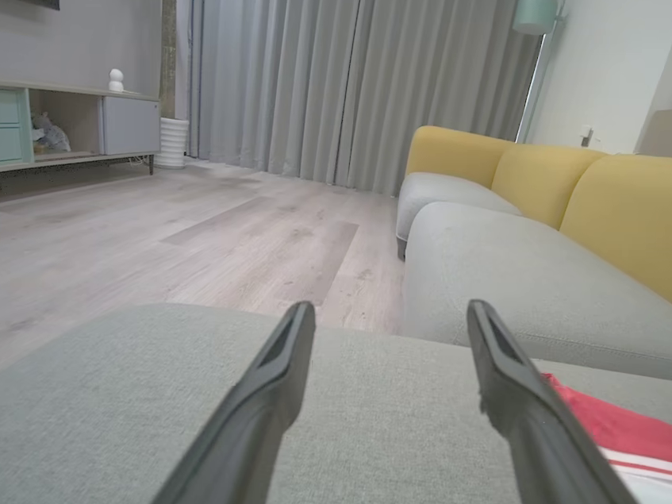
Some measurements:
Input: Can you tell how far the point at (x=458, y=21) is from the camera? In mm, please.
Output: 3237 mm
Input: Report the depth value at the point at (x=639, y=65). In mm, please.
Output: 1664 mm
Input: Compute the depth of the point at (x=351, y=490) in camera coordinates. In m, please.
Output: 0.219 m
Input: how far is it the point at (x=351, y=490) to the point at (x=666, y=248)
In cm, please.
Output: 107.4 cm
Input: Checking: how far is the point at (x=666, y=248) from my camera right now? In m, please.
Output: 0.881 m
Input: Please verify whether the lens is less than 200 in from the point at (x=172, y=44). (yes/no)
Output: yes
